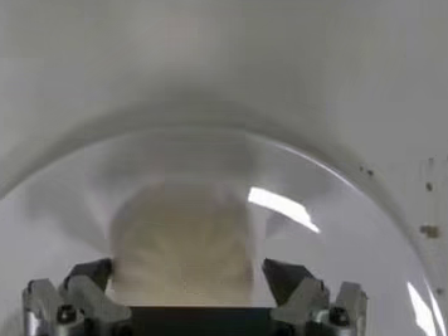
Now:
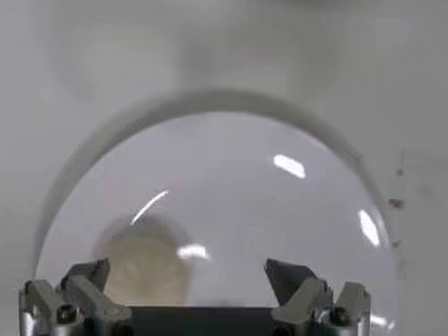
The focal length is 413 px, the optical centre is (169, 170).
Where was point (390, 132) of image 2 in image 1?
[408, 133]
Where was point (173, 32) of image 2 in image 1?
[84, 23]
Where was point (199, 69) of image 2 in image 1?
[128, 73]
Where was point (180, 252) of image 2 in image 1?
out of view
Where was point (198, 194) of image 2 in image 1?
[144, 255]
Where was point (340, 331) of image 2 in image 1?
on the gripper
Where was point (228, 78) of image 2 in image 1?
[172, 81]
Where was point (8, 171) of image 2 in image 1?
out of view
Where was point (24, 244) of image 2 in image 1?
out of view
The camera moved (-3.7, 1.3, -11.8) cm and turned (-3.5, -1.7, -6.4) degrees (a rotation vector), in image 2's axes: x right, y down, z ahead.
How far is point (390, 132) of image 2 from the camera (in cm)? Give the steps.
Match in image 1: (408, 133)
Lens distortion: small
Without the rotation = (408, 133) rotated by (3.5, 1.7, 6.4) degrees = (430, 135)
Disparity in x = 430 - 390 = 40 px
Pixels from centre = 430 - 169 = 261 px
Depth = (focal length * move right - pixels from centre * move ahead) / disparity = (413 * (-3.7) - 261 * (-11.8)) / 40 = (-1528.1 - (-3079.8)) / 40 = 1551.7 / 40 = 38.8 cm
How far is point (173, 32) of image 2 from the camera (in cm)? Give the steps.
Match in image 1: (84, 23)
Lens distortion: small
Without the rotation = (84, 23) rotated by (3.5, 1.7, 6.4) degrees = (113, -13)
Disparity in x = 113 - 173 = -60 px
Pixels from centre = 113 - 169 = -56 px
Depth = (focal length * move right - pixels from centre * move ahead) / disparity = (413 * (-3.7) - (-56) * (-11.8)) / (-60) = (-1528.1 - 660.8) / (-60) = -2188.9 / (-60) = 36.5 cm
